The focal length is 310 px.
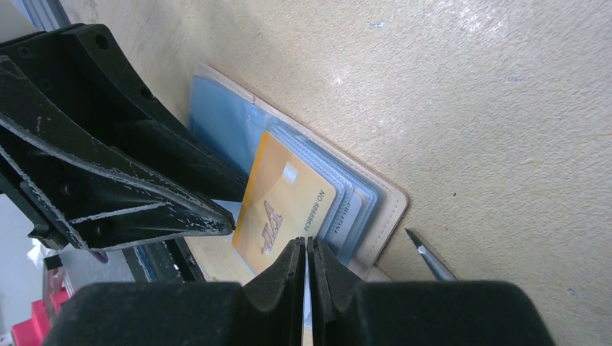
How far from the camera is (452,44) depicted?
0.359 ft

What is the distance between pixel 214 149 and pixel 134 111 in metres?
0.05

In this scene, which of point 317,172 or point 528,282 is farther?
point 317,172

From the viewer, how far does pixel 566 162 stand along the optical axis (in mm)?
95

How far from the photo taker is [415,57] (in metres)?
0.12

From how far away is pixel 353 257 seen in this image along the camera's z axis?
0.500 feet

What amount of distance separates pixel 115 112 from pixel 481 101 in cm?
17.9

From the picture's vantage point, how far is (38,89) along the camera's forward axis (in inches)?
5.18

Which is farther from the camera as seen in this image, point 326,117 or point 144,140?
point 144,140

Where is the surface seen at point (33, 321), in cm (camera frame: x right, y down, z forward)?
(-72.3, 37.6, 80.6)

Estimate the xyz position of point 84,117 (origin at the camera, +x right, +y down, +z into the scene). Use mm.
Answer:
(-122, -32, 167)

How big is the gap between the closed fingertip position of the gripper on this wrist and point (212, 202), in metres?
0.06

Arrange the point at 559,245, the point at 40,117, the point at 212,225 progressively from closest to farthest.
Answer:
1. the point at 559,245
2. the point at 40,117
3. the point at 212,225

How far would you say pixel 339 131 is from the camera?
0.485ft

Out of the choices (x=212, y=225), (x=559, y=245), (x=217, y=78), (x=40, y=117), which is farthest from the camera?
(x=217, y=78)

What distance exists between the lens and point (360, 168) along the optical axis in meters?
0.14

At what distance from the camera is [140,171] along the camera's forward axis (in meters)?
0.15

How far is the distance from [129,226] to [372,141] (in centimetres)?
14.0

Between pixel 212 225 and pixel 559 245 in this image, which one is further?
pixel 212 225

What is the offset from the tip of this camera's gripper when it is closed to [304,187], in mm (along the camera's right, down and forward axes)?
(-2, -22, 2)

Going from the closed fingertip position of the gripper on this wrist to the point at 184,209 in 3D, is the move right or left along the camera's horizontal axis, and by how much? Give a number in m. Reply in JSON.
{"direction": "left", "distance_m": 0.064}

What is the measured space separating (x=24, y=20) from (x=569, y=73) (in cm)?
23.6

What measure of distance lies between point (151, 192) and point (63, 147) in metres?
0.04

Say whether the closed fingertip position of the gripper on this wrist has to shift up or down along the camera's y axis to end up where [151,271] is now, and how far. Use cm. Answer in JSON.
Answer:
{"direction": "down", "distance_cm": 7.5}

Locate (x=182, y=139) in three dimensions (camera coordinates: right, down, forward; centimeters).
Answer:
(-7.3, -2.1, 17.6)

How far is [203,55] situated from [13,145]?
11.5cm

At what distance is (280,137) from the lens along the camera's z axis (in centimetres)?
15.7
